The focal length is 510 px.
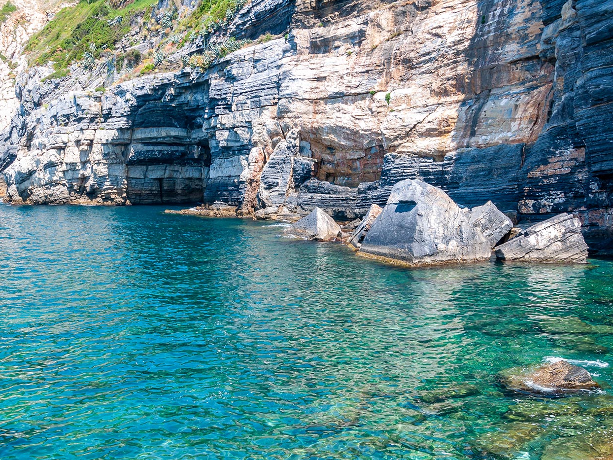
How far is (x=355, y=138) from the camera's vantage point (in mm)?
37105

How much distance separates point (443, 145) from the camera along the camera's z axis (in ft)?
106

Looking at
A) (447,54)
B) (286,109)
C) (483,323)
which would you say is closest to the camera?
(483,323)

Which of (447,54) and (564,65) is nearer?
(564,65)

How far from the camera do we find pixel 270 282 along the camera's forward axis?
2024cm

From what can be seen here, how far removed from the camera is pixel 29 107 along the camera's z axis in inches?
2536

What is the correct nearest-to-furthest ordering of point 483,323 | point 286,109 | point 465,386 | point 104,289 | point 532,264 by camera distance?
point 465,386 < point 483,323 < point 104,289 < point 532,264 < point 286,109

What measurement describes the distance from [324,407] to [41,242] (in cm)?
2538

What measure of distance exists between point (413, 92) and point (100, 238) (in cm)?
2289

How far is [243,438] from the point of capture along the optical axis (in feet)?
28.9

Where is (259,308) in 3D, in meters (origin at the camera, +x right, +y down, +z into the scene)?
(-1.56, 2.61, 16.68)

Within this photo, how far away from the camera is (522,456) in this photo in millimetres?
8384

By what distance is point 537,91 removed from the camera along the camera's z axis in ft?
95.1

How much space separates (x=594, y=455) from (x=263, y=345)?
7.55 metres

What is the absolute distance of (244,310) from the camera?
1643cm

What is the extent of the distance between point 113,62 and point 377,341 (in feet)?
179

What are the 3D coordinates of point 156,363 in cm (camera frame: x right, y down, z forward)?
(-360, 321, 1195)

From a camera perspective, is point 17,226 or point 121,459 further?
point 17,226

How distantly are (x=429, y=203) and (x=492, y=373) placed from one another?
1377cm

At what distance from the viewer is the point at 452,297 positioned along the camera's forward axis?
1794 centimetres

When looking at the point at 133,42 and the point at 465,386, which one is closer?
the point at 465,386

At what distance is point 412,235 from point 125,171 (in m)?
40.8

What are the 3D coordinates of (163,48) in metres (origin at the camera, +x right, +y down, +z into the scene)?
(-16.35, -20.73, 56.66)
